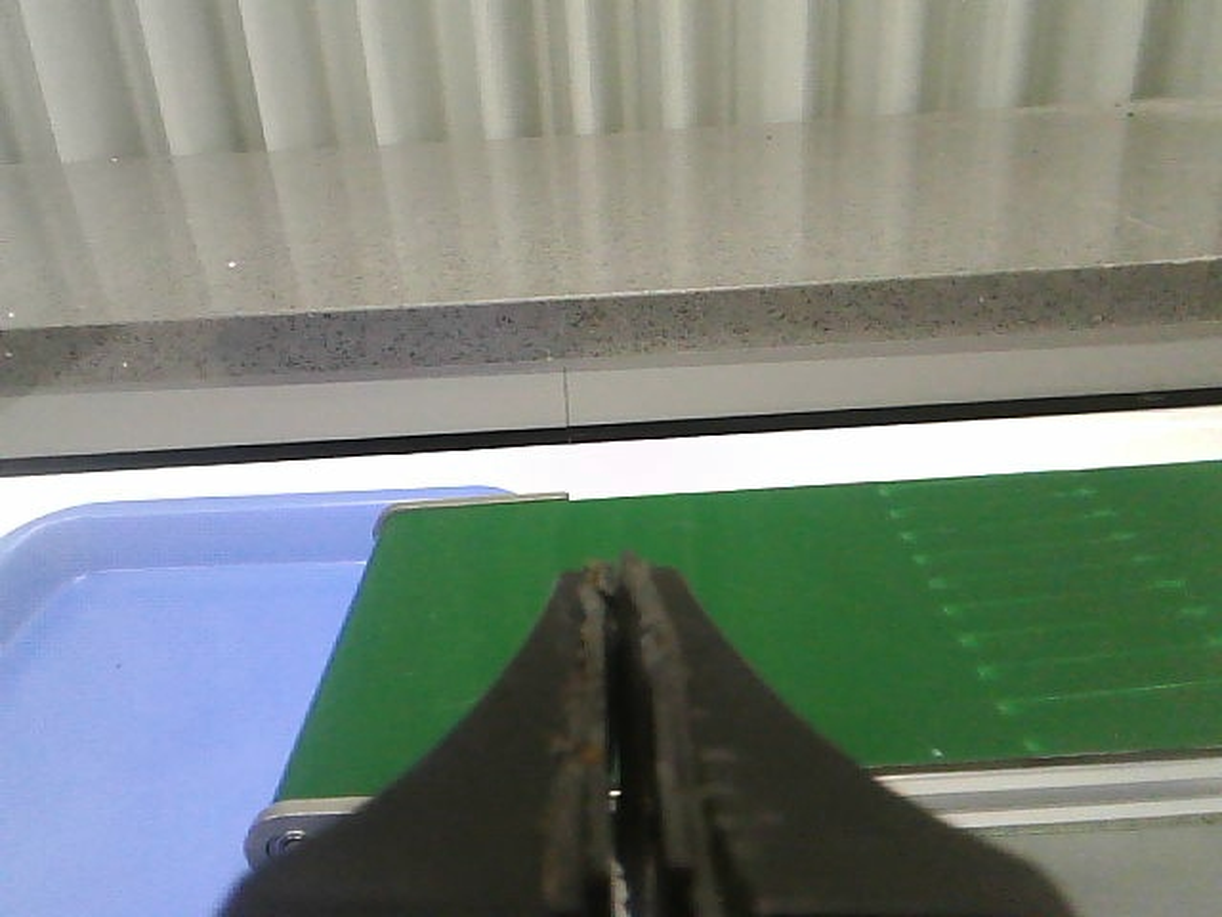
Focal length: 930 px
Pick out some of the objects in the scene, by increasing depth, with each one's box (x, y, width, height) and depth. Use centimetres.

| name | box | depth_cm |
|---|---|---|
| green board | [277, 462, 945, 338] | 29.9 |
| blue plastic tray | [0, 487, 502, 430] | 40.4 |

